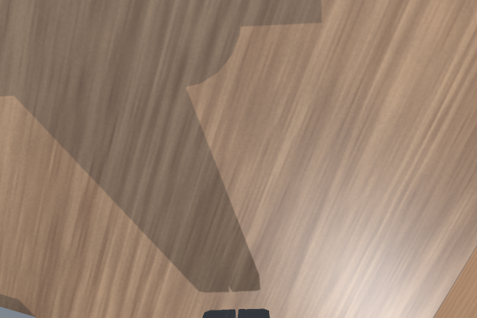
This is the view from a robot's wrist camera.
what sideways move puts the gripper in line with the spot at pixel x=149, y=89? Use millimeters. 22 mm left
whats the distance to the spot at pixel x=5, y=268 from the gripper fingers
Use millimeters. 74 mm
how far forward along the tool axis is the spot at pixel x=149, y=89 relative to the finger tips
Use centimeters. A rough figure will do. 1 cm
